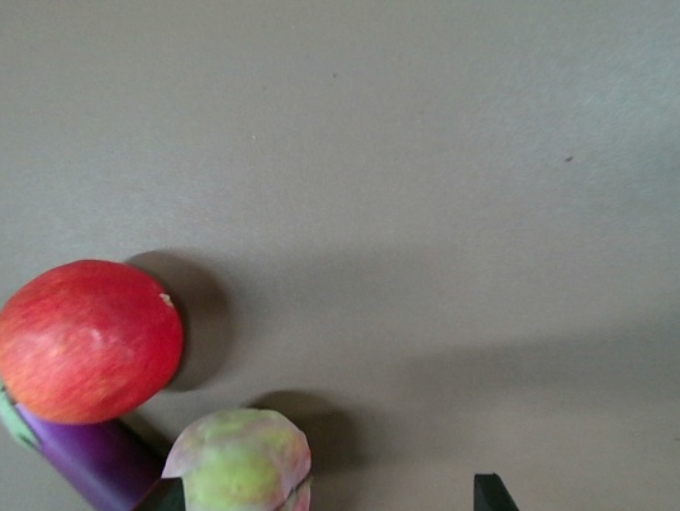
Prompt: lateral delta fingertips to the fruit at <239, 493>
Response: left 4.0 cm

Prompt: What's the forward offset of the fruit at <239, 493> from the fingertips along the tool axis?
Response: ~3.7 cm

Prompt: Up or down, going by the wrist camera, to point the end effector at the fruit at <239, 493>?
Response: down

